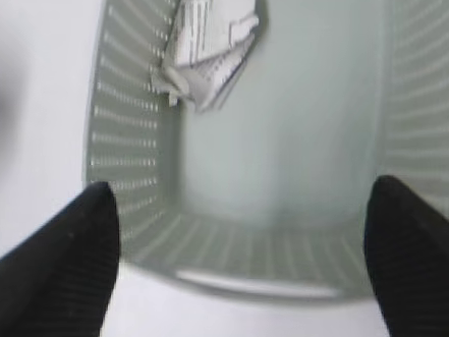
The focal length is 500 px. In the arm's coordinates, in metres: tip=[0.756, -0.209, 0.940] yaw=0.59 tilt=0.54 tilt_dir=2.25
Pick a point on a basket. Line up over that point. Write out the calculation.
Basket: pixel (242, 198)
Going straight down, the gripper lands at: (254, 190)
Error right in the picture ≈ -0.006 m
Error up in the picture ≈ -0.004 m
Picture right, in the arm's axes = (cos(yaw), sin(yaw)) = (cos(0.59), sin(0.59)) = (0.831, 0.556)
Picture up, in the arm's axes = (-sin(yaw), cos(yaw)) = (-0.556, 0.831)
Move = error right · picture right + error up · picture up = -0.006 · (0.831, 0.556) + (-0.004) · (-0.556, 0.831) = (-0.003, -0.007) m
Goal = tip + move = (0.756, -0.209) + (-0.003, -0.007) = (0.753, -0.216) m
Length of the move = √((-0.003)² + (-0.007)²) = 0.008 m
Lined up to begin with (within 0.02 m)? 0.008 < 0.02, so yes
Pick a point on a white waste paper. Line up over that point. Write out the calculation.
White waste paper: pixel (211, 40)
Going straight down, the gripper lands at: (254, 190)
Error right in the picture ≈ -0.023 m
Error up in the picture ≈ 0.083 m
Picture right, in the arm's axes = (cos(yaw), sin(yaw)) = (cos(0.59), sin(0.59)) = (0.831, 0.556)
Picture up, in the arm's axes = (-sin(yaw), cos(yaw)) = (-0.556, 0.831)
Move = error right · picture right + error up · picture up = -0.023 · (0.831, 0.556) + 0.083 · (-0.556, 0.831) = (-0.065, 0.056) m
Goal = tip + move = (0.756, -0.209) + (-0.065, 0.056) = (0.691, -0.153) m
Length of the move = √((-0.065)² + 0.056²) = 0.086 m
Lined up to begin with (within 0.02 m)? 0.086 ≥ 0.02, so no
